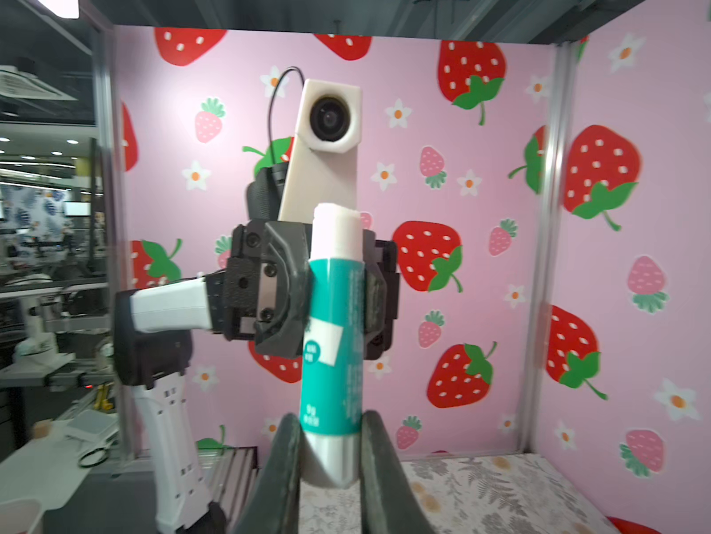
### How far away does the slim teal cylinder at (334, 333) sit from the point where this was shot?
9.3cm.

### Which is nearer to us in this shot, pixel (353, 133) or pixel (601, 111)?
Pixel (353, 133).

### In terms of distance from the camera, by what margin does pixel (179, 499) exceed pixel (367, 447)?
32.7cm.

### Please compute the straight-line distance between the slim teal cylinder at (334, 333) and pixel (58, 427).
114.9cm.

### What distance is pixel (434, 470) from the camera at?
75.8cm.

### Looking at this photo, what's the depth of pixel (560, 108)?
75.8cm.

